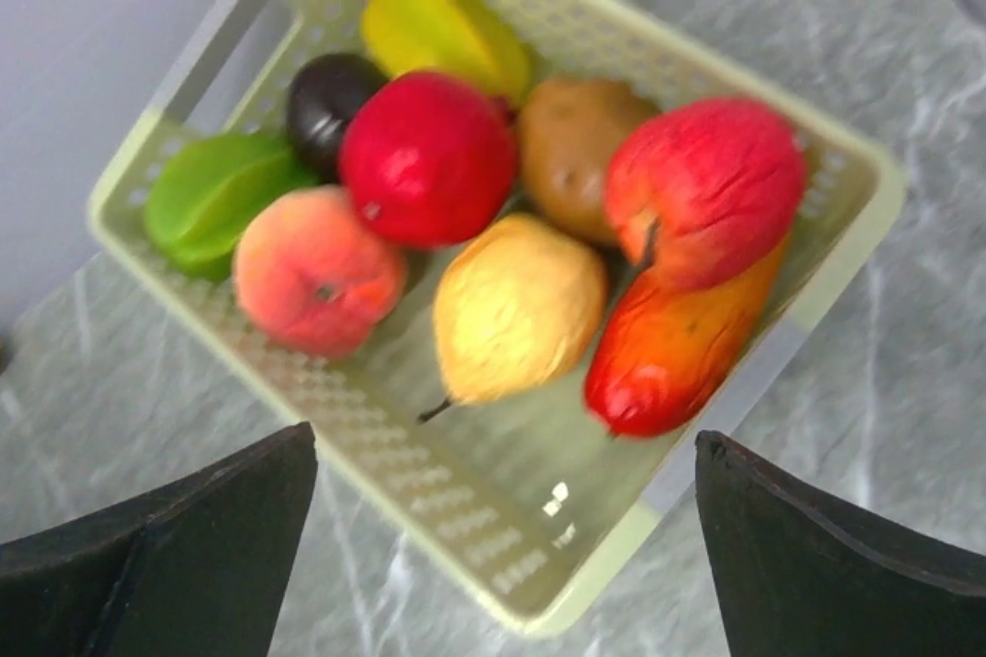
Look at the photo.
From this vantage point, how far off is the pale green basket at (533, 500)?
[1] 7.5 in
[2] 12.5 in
[2]
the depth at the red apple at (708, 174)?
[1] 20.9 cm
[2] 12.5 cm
[1]
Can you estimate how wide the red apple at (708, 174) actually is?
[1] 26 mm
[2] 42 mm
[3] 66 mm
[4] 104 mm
[3]
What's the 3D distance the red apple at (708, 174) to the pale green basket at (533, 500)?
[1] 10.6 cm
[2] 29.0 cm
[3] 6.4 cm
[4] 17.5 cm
[4]
